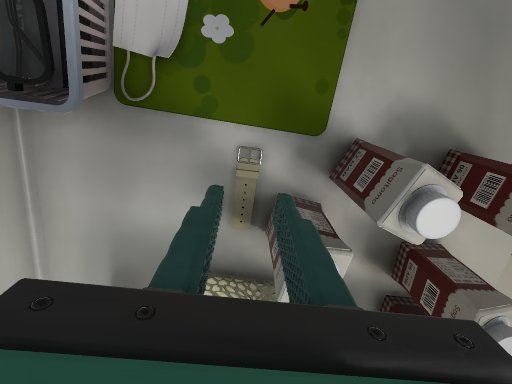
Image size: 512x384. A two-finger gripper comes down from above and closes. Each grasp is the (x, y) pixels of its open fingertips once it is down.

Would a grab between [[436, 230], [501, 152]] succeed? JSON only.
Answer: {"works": false, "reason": "slips"}

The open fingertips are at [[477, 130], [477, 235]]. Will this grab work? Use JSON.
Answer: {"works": false, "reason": "misses"}

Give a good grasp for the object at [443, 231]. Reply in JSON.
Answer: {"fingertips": [[409, 146], [412, 249]]}

